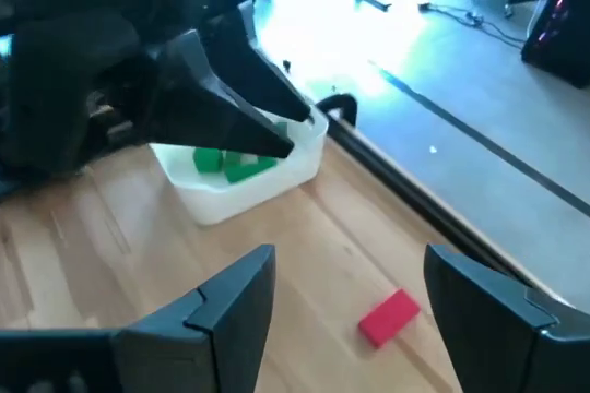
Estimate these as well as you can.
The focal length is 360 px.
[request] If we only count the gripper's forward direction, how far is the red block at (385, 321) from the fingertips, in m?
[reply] About 0.191m.
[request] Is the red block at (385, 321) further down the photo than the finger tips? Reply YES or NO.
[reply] YES.
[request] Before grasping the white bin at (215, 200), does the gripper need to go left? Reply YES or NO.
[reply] YES
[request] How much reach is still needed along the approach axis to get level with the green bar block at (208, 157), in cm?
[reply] Something like 35.5cm.
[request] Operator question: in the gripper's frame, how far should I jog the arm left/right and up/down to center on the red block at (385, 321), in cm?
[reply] Move 5.3cm to the right and 18.4cm down.
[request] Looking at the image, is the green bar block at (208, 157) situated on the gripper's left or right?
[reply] My answer: left.
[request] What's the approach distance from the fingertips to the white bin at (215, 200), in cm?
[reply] The white bin at (215, 200) is 27.7cm ahead.
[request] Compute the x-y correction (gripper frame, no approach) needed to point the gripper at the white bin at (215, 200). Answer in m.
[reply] Move the gripper 0.130m to the left and 0.088m down.
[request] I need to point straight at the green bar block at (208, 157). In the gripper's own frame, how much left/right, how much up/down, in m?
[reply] It's 0.159m to the left and 0.058m down.
